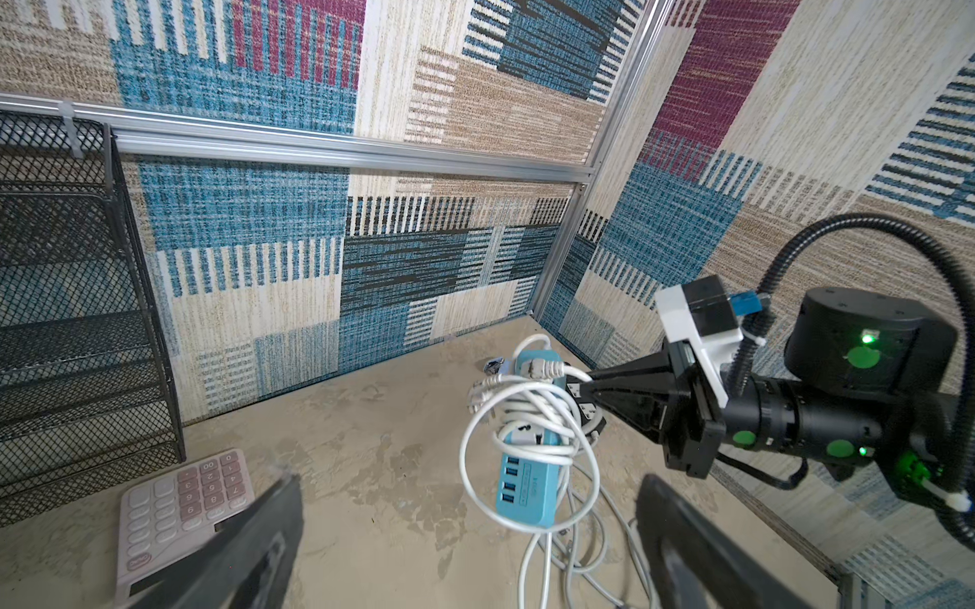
### Tell me how much farther the gripper must advance to line up with the blue power strip. Round it. Spell it out.
Six inches.

### The blue power strip sits on which side of the fingers, left or right?
Right.

